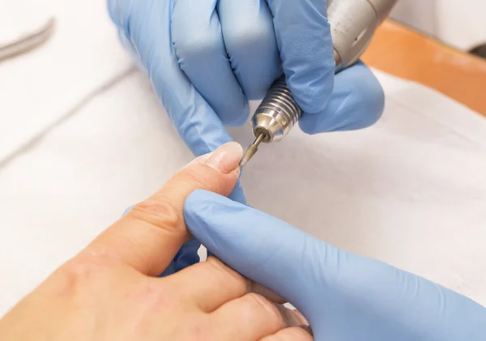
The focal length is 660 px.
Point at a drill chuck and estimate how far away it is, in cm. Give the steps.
Position in the image: (276, 113)
Edge pixels: (265, 142), (284, 77)
Size in the image = √((284 − 265)² + (142 − 77)²) = 68 px
Actual size ≈ 2.2 cm
Distance = focal length × actual size ÷ size in the image = 660 × 2.2 ÷ 68 = 21.4 cm
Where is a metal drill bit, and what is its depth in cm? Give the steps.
Position in the image: (252, 150)
Edge pixels: (240, 166), (263, 133)
Size in the image = √((263 − 240)² + (166 − 133)²) = 40 px
Actual size ≈ 1.3 cm
Distance = focal length × actual size ÷ size in the image = 660 × 1.3 ÷ 40 = 21.4 cm
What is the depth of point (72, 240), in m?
0.231
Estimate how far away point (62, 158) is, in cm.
24.9
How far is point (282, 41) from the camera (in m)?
0.222
